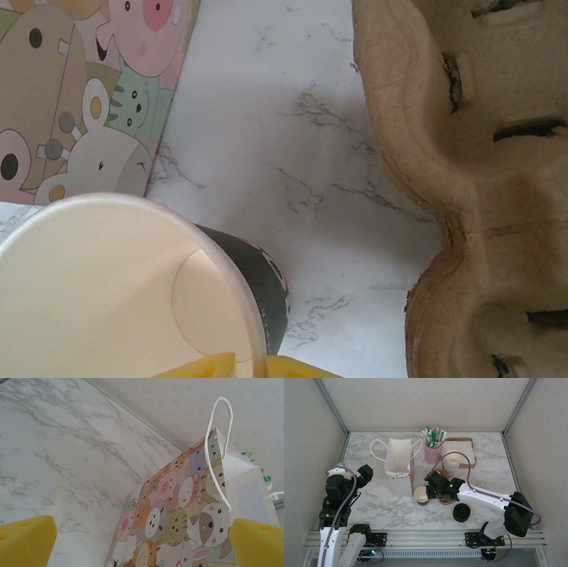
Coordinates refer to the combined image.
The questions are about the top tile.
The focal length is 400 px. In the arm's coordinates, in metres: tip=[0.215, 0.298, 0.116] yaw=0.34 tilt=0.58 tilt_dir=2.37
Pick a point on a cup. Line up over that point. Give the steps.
Cup: pixel (116, 318)
Where the gripper would land: (313, 305)
Error right in the image ≈ -0.070 m
Error up in the image ≈ -0.001 m
Image right, in the arm's axes = (cos(yaw), sin(yaw)) = (cos(0.34), sin(0.34)) = (0.943, 0.333)
Image up, in the arm's axes = (-sin(yaw), cos(yaw)) = (-0.333, 0.943)
Move = error right × image right + error up × image up = -0.070 × (0.943, 0.333) + (-0.001) × (-0.333, 0.943) = (-0.066, -0.024) m
New position = tip + move = (0.215, 0.298) + (-0.066, -0.024) = (0.149, 0.274) m
Length of the move = √((-0.066)² + (-0.024)²) = 0.070 m
Lined up before moving (within 0.02 m)? 0.070 ≥ 0.02, so no
